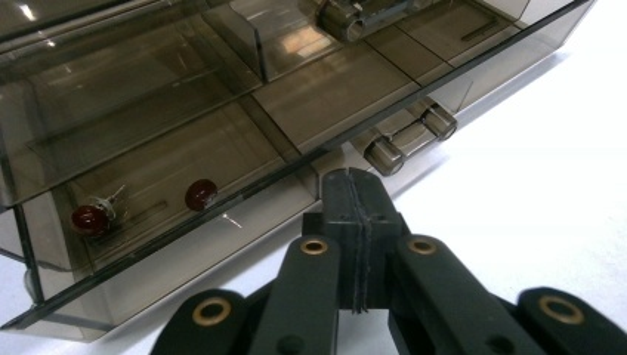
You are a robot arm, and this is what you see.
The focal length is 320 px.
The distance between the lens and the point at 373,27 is 4 in.
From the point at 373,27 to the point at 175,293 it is 4 in.
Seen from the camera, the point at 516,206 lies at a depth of 5 in.
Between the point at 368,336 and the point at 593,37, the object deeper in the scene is the point at 593,37.
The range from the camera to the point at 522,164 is 5 in.
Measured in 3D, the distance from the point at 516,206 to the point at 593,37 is 5 in.
